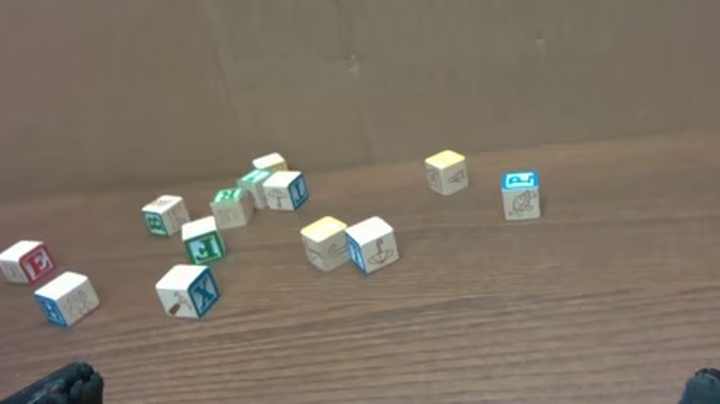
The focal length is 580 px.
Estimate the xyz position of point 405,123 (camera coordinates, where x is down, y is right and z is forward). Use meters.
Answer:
(-0.087, 0.051, 0.630)

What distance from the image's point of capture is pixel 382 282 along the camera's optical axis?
1.459 feet

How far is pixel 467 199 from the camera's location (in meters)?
0.535

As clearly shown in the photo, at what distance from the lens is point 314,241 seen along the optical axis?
1.540 feet

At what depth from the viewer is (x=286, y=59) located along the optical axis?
626 millimetres

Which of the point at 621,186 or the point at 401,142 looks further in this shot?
the point at 401,142

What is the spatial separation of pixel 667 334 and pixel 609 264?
0.078 meters

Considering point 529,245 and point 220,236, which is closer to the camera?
point 529,245

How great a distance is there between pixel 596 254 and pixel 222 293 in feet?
0.975

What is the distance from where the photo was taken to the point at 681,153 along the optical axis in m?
0.520

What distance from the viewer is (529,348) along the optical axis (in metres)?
0.348

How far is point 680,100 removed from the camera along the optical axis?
0.551 metres

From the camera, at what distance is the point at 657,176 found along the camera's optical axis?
0.494m

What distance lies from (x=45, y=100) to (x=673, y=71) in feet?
2.378

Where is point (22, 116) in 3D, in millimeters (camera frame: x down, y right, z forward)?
(-110, -429, 763)

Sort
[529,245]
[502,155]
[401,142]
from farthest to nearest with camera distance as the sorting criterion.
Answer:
[401,142], [502,155], [529,245]

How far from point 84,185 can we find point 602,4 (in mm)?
674

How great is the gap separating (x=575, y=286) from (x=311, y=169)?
1.226 feet

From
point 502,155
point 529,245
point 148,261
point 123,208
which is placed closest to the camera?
point 529,245

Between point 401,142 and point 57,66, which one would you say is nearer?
point 401,142

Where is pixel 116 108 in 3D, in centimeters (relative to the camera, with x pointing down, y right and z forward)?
(-11.3, -29.3, 71.5)

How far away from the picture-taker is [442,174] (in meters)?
0.539
